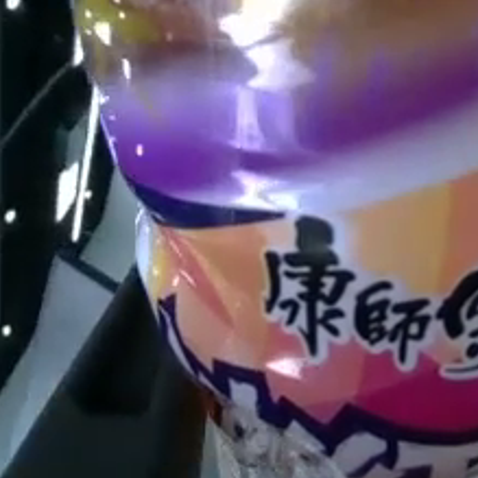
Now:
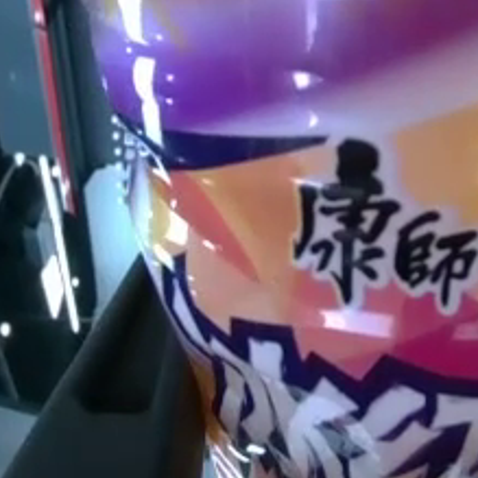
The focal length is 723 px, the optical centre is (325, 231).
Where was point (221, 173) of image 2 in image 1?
moved
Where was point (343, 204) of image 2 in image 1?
moved
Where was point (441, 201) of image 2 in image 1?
moved
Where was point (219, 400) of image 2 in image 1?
on the gripper
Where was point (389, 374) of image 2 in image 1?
moved
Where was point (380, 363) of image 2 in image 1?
moved
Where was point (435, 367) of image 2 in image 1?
moved
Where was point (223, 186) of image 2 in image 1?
moved
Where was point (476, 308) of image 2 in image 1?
moved
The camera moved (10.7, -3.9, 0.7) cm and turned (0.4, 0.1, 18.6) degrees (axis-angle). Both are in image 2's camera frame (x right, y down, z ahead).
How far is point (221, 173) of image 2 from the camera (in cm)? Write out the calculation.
Match in image 1: it moved, so can't triangulate
Depth: about 6.3 cm
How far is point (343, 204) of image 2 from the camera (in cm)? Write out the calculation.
Match in image 1: it moved, so can't triangulate
Depth: about 6.1 cm
